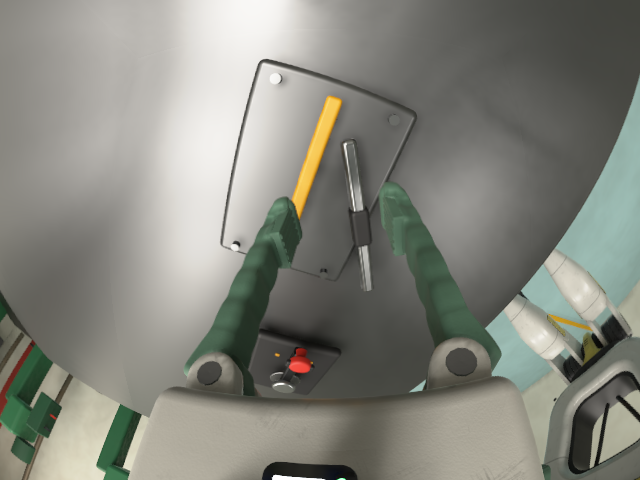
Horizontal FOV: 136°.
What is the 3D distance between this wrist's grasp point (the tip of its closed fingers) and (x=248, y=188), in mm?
90

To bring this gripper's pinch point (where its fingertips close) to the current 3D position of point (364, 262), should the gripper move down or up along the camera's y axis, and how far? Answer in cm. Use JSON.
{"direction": "down", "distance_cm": 3.8}

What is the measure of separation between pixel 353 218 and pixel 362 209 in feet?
0.03

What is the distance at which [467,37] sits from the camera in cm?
15.1

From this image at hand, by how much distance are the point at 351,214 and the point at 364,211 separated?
1.1 centimetres

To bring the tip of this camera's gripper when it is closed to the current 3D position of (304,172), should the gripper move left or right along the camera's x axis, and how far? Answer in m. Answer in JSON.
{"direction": "left", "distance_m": 0.024}

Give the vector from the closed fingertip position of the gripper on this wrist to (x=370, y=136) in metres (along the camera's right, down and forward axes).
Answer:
(0.025, -0.060, 0.014)

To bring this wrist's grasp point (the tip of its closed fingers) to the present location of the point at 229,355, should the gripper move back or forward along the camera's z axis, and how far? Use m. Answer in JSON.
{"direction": "back", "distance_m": 0.089}

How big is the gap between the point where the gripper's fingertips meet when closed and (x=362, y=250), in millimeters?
68

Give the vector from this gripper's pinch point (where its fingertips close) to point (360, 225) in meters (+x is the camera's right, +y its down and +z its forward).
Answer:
(0.020, 0.006, 0.041)

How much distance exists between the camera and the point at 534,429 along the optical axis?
1969mm

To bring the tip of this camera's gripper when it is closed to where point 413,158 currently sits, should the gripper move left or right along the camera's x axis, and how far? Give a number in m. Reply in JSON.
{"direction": "right", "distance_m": 0.069}

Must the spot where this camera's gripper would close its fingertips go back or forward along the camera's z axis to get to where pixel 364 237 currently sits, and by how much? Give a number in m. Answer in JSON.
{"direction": "forward", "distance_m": 0.048}

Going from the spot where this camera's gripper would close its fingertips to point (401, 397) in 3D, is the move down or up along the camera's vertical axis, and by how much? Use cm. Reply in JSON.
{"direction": "down", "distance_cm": 5.3}

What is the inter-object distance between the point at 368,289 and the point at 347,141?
143mm

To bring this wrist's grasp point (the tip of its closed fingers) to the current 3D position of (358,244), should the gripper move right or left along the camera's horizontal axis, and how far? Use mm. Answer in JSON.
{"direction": "right", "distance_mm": 20}

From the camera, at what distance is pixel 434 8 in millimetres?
141

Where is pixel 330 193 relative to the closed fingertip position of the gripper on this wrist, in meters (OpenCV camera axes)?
(-0.004, -0.020, 0.043)

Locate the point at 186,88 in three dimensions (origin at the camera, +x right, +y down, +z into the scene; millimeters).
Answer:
(-117, -133, 190)

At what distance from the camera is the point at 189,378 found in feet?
0.24
